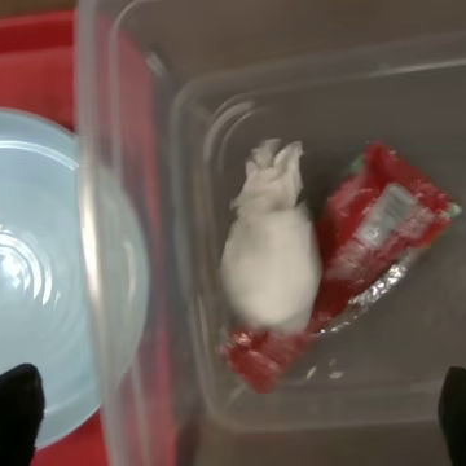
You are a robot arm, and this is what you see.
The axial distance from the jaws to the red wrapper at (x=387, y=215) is 12.0 centimeters.
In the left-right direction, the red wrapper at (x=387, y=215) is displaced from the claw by 7.2 centimeters to the right.
